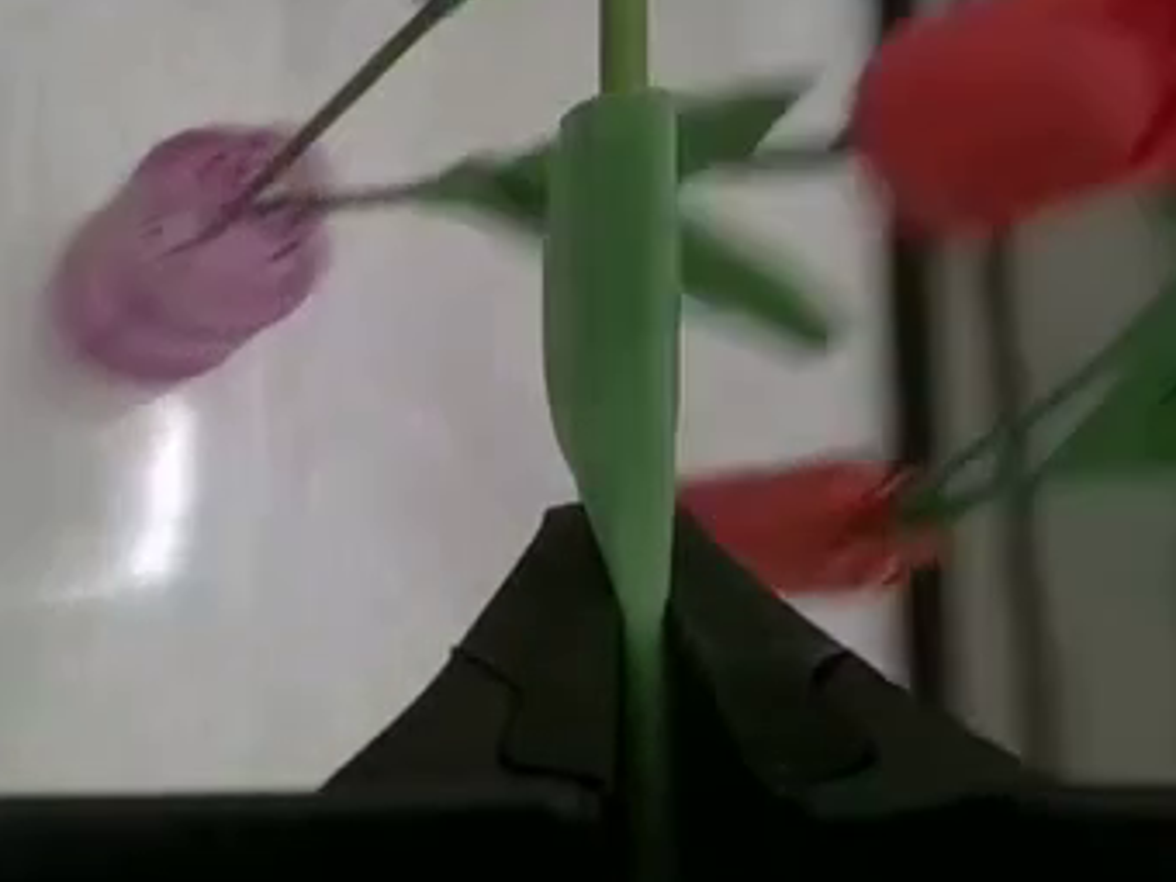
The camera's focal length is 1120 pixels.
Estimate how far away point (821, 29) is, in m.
0.620
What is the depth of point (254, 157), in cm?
29.1
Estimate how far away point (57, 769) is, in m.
0.350
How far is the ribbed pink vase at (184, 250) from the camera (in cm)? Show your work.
True size: about 6.0 cm
Opposite edges: (131, 178), (248, 336)
Size in pixels = sqrt((248 - 131)^2 + (336 - 178)^2) = 197 px
Distance = focal length * true size / size in pixels = 1120 * 6.0 / 197 = 34.1 cm
